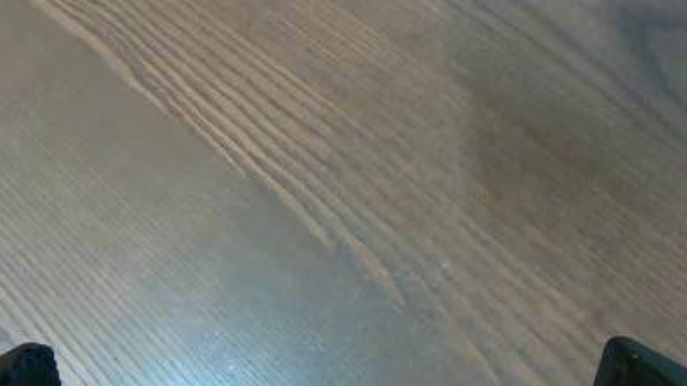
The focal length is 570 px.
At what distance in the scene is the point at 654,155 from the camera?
38.0 centimetres

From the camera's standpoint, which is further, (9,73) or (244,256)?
(9,73)

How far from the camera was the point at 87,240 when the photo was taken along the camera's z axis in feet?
1.305

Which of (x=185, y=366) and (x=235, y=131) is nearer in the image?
(x=185, y=366)

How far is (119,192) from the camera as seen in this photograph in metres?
0.403

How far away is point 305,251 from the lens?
0.385 metres

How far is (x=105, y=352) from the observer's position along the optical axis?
38.0cm

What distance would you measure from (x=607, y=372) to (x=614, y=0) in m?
0.381

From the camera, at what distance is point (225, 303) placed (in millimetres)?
381

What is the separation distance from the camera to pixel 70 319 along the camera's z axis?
387 millimetres

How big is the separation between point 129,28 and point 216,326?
0.786 ft

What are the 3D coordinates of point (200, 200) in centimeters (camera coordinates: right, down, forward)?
(-10.2, 0.5, 39.8)

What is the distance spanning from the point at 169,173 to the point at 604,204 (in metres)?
0.298

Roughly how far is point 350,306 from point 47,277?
217mm

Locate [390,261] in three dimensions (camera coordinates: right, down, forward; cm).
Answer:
(3.0, 4.5, 37.9)

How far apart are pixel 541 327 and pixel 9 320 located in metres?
0.362

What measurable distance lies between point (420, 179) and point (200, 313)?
17.4 centimetres

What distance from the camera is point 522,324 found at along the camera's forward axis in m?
0.365

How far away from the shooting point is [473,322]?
14.44 inches

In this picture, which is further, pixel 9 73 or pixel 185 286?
pixel 9 73

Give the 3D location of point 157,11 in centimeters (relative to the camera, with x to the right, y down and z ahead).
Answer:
(-14.7, -14.3, 43.2)
